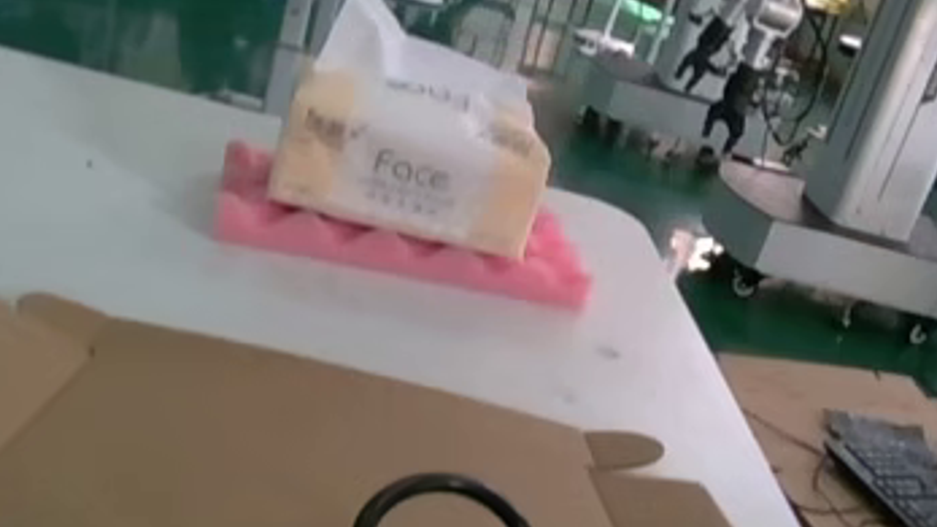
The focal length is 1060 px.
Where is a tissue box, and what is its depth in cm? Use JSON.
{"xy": [409, 136], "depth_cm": 61.3}
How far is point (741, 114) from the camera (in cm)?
251.5
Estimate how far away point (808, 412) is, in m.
1.60
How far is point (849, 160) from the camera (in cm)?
262.7
